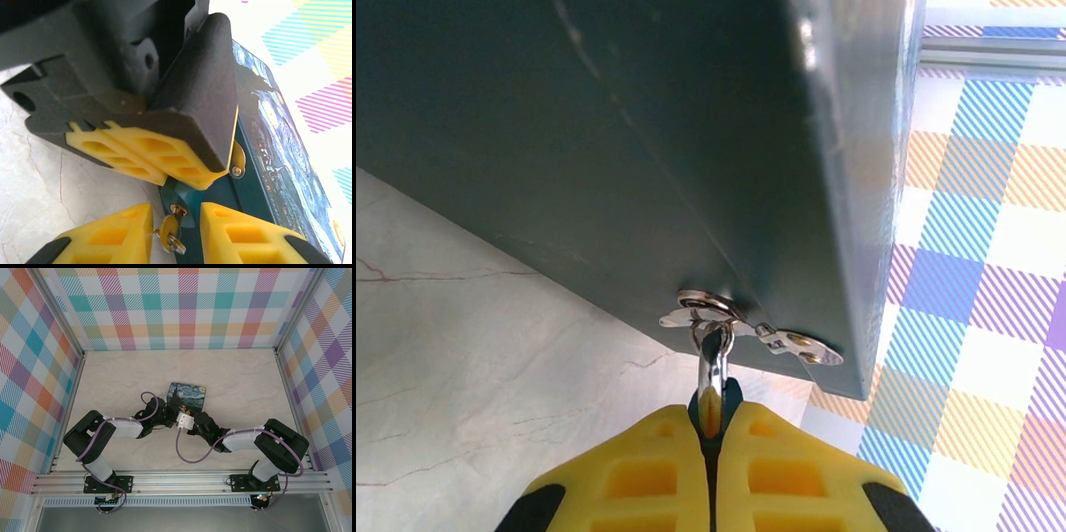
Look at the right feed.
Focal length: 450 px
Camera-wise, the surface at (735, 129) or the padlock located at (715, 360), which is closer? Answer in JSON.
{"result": "surface at (735, 129)"}

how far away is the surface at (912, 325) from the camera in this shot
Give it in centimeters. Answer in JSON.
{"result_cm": 64.1}

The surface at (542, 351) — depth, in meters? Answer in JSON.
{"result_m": 0.140}

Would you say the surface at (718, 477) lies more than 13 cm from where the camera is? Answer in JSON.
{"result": false}

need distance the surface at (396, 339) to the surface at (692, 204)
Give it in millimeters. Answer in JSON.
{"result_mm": 80}

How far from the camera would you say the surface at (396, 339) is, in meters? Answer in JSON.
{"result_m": 0.098}

